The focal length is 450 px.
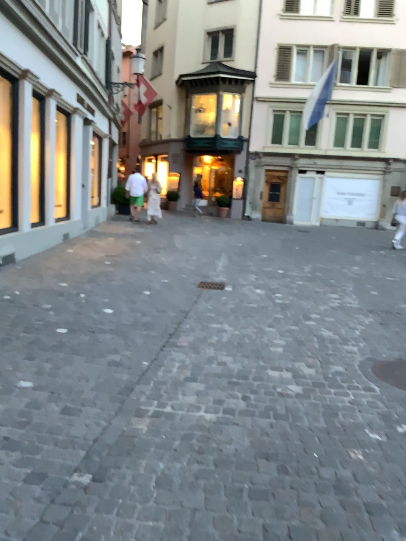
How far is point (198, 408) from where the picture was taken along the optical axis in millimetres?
2691

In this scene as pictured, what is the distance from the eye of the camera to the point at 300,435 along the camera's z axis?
7.95ft

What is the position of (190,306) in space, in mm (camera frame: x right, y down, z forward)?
(-127, 448, 4859)

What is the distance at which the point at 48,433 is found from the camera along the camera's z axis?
7.61ft

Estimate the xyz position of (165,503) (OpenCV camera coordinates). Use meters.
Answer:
(-0.15, 0.97, 1.85)

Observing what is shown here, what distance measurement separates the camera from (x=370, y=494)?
1.96 m

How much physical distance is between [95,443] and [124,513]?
541mm

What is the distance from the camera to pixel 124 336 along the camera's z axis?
12.9 feet

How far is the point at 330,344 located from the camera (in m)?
3.89

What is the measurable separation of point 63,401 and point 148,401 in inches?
19.4

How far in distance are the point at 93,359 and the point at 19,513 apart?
160cm

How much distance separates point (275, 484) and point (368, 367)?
1.71 metres

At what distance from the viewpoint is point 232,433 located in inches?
95.0

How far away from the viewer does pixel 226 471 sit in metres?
2.07

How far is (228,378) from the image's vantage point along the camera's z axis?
3127 mm

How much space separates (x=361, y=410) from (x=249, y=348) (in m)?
1.14

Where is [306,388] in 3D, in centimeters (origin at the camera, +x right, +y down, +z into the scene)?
(69, 82, 301)
